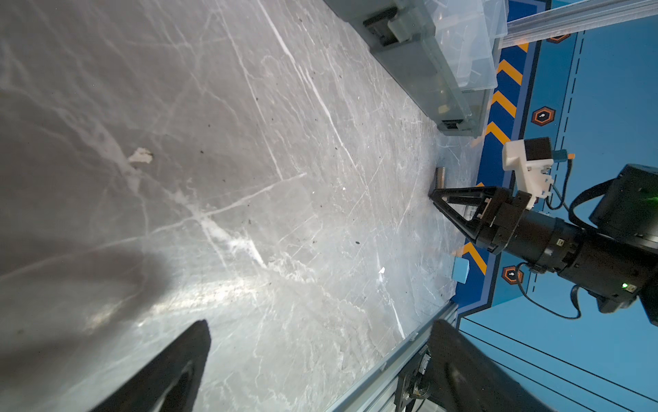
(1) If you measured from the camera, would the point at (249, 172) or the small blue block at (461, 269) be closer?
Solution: The point at (249, 172).
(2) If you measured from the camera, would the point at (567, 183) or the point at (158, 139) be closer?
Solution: The point at (158, 139).
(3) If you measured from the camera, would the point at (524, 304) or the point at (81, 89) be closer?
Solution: The point at (81, 89).
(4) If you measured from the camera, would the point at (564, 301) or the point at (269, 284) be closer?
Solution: The point at (269, 284).
